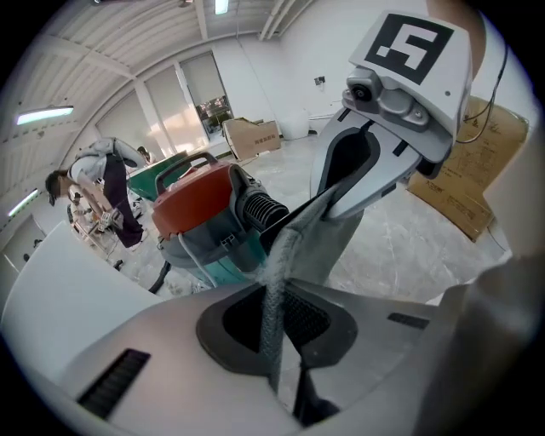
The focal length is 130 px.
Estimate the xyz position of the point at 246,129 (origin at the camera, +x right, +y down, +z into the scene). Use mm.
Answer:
(-398, -1371, 1781)

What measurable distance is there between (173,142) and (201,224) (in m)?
3.622

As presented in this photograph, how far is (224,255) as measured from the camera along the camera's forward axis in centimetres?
21.3

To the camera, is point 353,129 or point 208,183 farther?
point 208,183

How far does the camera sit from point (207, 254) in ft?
0.682

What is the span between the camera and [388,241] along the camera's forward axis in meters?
0.459

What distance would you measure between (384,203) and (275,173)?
39.33 inches

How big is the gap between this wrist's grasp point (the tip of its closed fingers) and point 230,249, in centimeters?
12.9

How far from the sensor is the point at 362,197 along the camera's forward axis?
93mm

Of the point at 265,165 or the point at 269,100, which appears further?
the point at 269,100

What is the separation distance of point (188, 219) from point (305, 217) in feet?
0.580

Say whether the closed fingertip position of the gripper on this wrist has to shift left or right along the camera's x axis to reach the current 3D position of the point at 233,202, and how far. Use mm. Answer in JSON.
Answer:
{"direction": "left", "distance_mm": 69}

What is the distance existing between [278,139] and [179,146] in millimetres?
2433

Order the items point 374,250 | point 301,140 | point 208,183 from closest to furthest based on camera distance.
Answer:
point 208,183 < point 374,250 < point 301,140

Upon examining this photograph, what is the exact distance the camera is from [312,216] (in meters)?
0.113

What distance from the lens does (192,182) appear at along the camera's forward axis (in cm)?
17.6

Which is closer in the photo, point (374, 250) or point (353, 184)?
point (353, 184)

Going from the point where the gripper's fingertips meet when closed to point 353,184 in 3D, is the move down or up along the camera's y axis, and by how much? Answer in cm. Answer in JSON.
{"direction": "up", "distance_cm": 8.1}

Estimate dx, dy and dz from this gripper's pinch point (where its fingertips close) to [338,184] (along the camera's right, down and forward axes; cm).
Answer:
(5.5, -8.4, 0.3)

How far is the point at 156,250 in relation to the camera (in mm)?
791

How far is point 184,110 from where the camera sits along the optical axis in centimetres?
209.7

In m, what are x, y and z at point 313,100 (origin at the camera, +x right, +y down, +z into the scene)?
(0.854, -2.366, 2.023)

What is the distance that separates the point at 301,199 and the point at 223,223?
0.713 metres

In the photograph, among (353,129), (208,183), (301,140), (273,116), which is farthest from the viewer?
(273,116)

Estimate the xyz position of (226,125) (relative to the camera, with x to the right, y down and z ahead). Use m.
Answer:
(-0.681, -1.375, 1.661)

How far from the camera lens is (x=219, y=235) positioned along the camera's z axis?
0.212 metres

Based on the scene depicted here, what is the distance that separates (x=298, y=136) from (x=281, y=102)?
107.4cm
